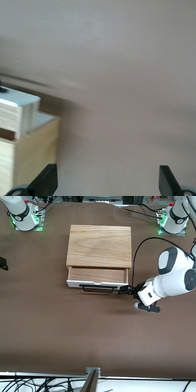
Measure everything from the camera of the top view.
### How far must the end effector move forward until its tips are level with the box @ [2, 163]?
Around 22.1 centimetres.

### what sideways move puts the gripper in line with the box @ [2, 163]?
Left by 25.6 centimetres.

